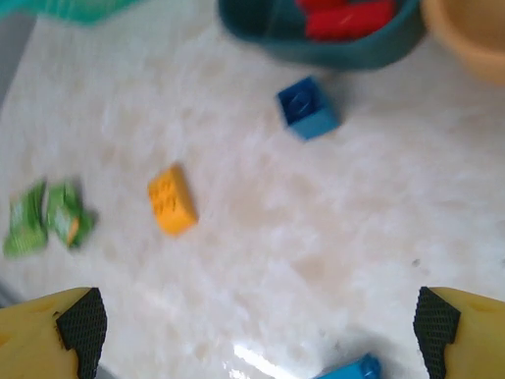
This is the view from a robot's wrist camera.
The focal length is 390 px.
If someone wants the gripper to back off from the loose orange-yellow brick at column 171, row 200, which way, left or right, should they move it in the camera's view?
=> right
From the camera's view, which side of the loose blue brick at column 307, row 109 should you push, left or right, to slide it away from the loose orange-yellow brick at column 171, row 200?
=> left
